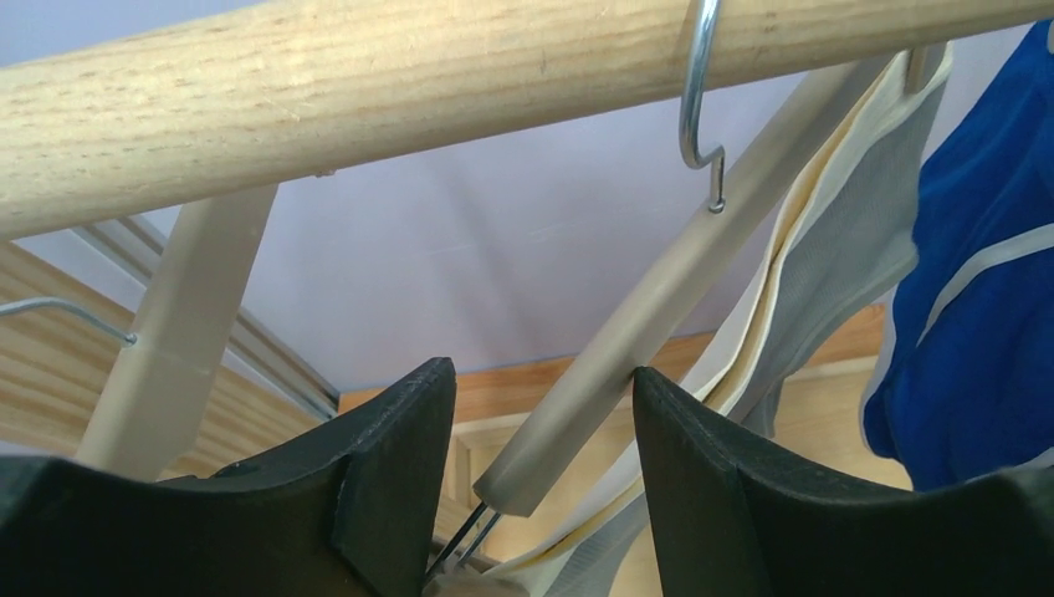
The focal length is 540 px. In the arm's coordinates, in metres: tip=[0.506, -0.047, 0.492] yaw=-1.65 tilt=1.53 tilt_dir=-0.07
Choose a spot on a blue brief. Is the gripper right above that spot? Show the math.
Blue brief: pixel (983, 348)
Where the gripper would land: (534, 370)
Error right in the picture ≈ 0.181 m
Error up in the picture ≈ 0.055 m
Picture right, in the arm's axes = (cos(yaw), sin(yaw)) = (cos(-1.65), sin(-1.65)) = (-0.079, -0.997)
Picture up, in the arm's axes = (-sin(yaw), cos(yaw)) = (0.997, -0.079)
Move = error right × picture right + error up × picture up = 0.181 × (-0.079, -0.997) + 0.055 × (0.997, -0.079) = (0.041, -0.185) m
Target = tip + move = (0.506, -0.047) + (0.041, -0.185) = (0.547, -0.232) m
Distance to move = √(0.041² + (-0.185)²) = 0.189 m
Lined up (within 0.02 m)? 0.189 ≥ 0.02, so no
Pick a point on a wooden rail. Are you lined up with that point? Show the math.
Wooden rail: pixel (374, 100)
Where the gripper would land: (534, 370)
Error right in the picture ≈ -0.007 m
Error up in the picture ≈ -0.004 m
Picture right, in the arm's axes = (cos(yaw), sin(yaw)) = (cos(-1.65), sin(-1.65)) = (-0.079, -0.997)
Picture up, in the arm's axes = (-sin(yaw), cos(yaw)) = (0.997, -0.079)
Move = error right × picture right + error up × picture up = -0.007 × (-0.079, -0.997) + (-0.004) × (0.997, -0.079) = (-0.003, 0.007) m
Target = tip + move = (0.506, -0.047) + (-0.003, 0.007) = (0.503, -0.040) m
Distance to move = √((-0.003)² + 0.007²) = 0.008 m
Lined up (within 0.02 m)? 0.008 < 0.02, so yes
